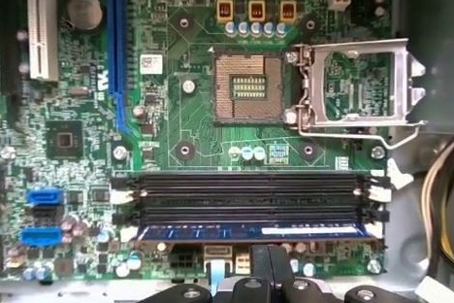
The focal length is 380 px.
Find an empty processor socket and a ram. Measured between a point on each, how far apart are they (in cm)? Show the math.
Empty processor socket: at (244, 86), depth ≈ 22.9 cm
Ram: at (254, 231), depth ≈ 22.0 cm
Difference across the image ≈ 8.4 cm
Depth difference = 22.9 − 22.0 = 0.9 cm
Straight-line distance = √(difference across the image² + depth difference²) = √(8.4² + 0.9²) = 8.4 cm
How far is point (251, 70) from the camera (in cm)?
22.8
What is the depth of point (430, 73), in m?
0.202
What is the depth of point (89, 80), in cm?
22.6
